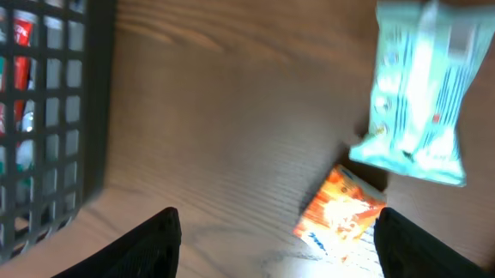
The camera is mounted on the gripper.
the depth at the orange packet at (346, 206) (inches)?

Estimated at 9.0 in.

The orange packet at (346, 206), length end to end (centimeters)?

around 7.4 cm

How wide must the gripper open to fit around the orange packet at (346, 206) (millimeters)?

Around 49 mm, I'd say.

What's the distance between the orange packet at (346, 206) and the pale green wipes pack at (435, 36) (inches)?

I'd say 5.8 in.

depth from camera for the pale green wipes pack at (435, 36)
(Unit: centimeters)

Estimated at 20.1 cm.

